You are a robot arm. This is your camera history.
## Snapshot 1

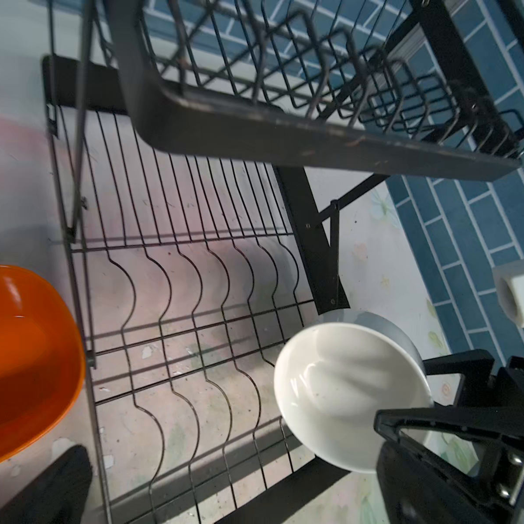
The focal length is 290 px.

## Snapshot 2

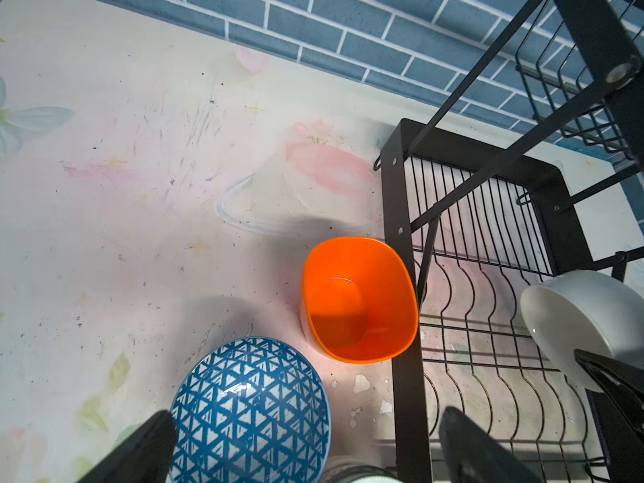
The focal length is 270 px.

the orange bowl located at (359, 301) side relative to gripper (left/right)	right
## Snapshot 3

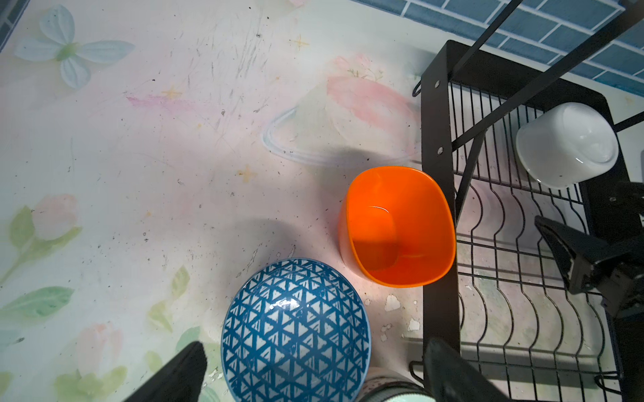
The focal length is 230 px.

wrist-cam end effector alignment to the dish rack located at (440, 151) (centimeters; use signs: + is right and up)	(+15.1, +3.0)
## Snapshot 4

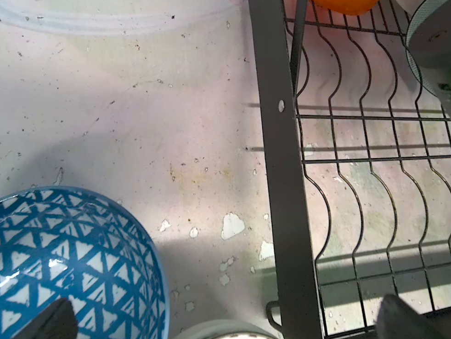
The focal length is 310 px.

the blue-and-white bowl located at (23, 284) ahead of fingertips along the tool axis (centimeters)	5.9
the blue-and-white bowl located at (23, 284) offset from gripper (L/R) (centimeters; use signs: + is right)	-11.7
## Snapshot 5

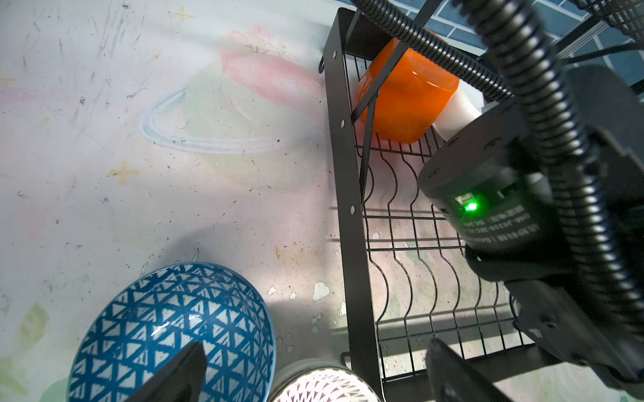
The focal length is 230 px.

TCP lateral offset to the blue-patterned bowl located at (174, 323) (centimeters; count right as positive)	-11.4
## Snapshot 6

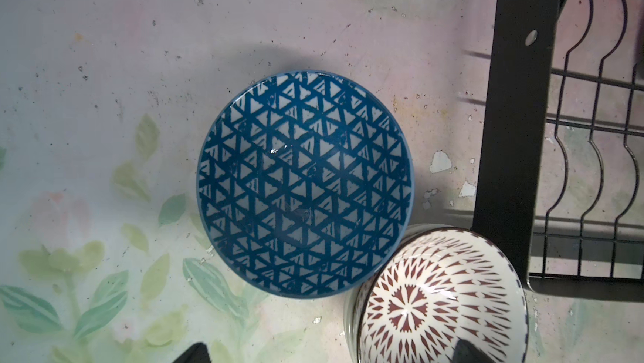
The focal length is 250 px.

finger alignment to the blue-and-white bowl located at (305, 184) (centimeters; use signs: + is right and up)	(-1.8, +1.7)
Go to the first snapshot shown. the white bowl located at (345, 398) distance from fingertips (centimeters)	18.4
